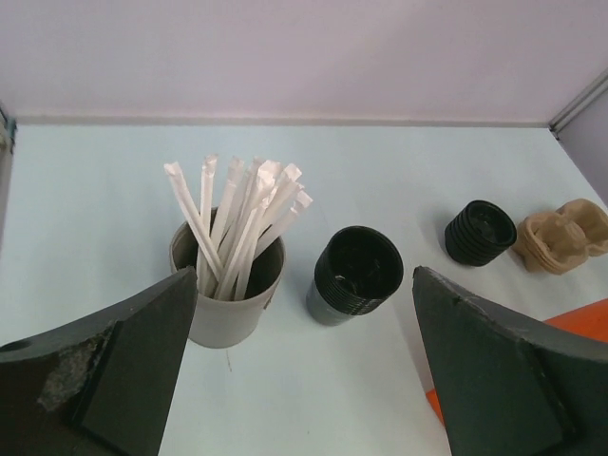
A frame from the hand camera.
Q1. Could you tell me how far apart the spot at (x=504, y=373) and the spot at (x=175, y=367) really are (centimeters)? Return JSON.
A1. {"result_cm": 9.9}

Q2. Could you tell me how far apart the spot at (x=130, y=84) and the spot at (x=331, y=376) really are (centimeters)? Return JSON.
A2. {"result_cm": 51.3}

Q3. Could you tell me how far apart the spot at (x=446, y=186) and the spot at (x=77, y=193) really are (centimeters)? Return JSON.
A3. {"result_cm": 61.5}

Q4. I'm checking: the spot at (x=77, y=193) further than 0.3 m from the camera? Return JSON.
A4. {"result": true}

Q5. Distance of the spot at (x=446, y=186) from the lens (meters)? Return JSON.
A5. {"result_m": 0.707}

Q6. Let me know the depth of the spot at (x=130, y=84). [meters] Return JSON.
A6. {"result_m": 0.559}

